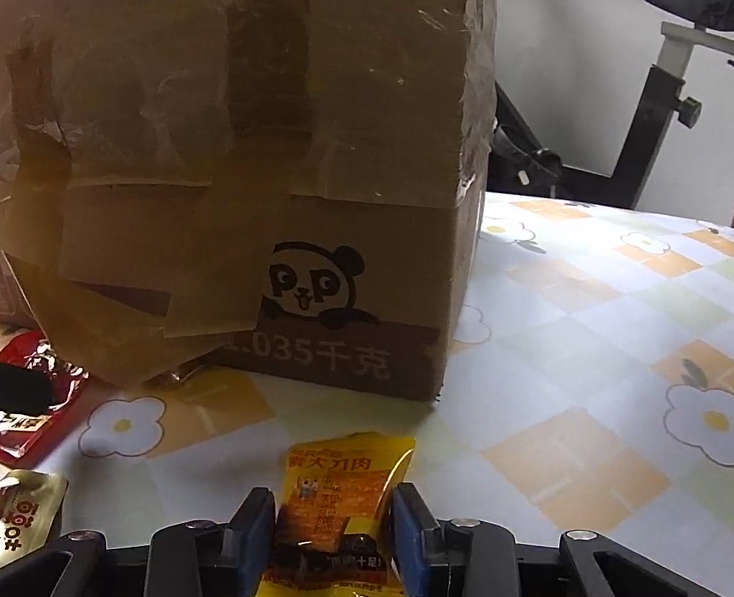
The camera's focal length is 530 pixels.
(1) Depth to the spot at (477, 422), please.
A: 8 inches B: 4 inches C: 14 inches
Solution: A
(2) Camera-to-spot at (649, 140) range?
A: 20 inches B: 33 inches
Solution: B
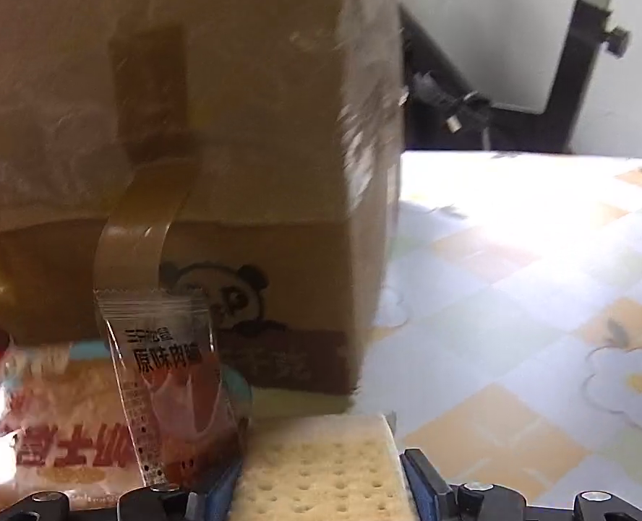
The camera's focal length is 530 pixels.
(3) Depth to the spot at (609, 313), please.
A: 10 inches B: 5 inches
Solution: A
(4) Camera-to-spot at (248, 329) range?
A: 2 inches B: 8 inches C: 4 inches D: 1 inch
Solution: B
